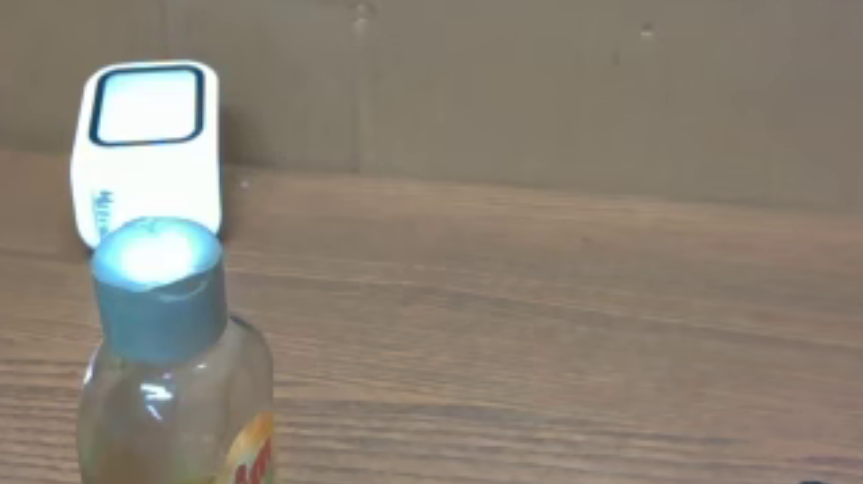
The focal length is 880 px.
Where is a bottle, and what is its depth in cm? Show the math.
Pixel: (177, 417)
Edges: (83, 467), (271, 450)
Size in pixels = sqrt((271 - 83)^2 + (467 - 450)^2) = 189 px
Real size ≈ 4.7 cm
Distance = focal length * real size / size in pixels = 880 * 4.7 / 189 = 21.9 cm
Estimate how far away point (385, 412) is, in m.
0.405
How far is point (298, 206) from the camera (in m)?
0.612
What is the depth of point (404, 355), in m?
0.448
